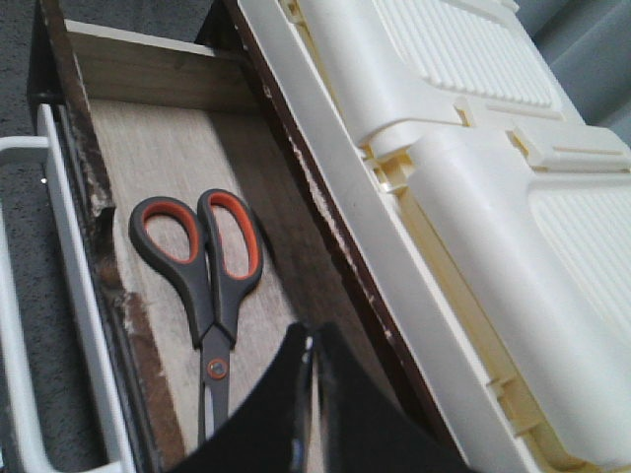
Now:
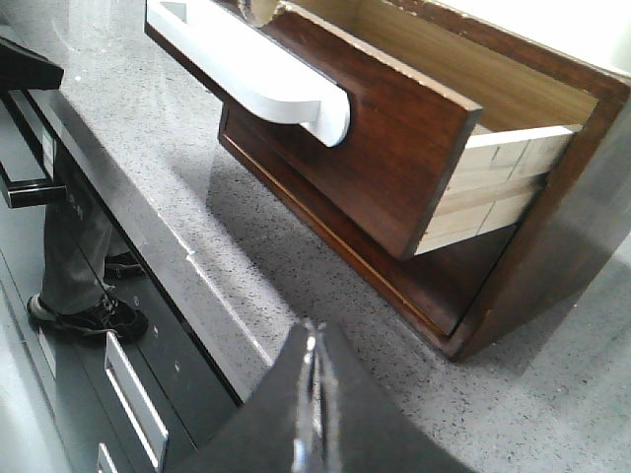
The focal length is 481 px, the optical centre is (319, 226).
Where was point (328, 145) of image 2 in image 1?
out of view
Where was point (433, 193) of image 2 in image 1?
out of view
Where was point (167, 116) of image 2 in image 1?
hidden
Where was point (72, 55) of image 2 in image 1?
out of view
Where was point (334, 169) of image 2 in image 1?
out of view
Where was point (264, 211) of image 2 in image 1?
hidden
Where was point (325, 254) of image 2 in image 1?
hidden
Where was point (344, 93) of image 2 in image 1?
out of view
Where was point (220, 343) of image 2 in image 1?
out of view
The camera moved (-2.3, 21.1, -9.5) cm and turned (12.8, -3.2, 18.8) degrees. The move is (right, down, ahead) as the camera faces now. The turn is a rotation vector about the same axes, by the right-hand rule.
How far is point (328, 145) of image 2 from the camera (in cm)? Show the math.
Match in image 1: out of view, so can't triangulate
Depth ≈ 24.5 cm
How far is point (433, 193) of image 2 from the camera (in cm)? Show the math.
Match in image 1: out of view, so can't triangulate
Depth ≈ 21.2 cm
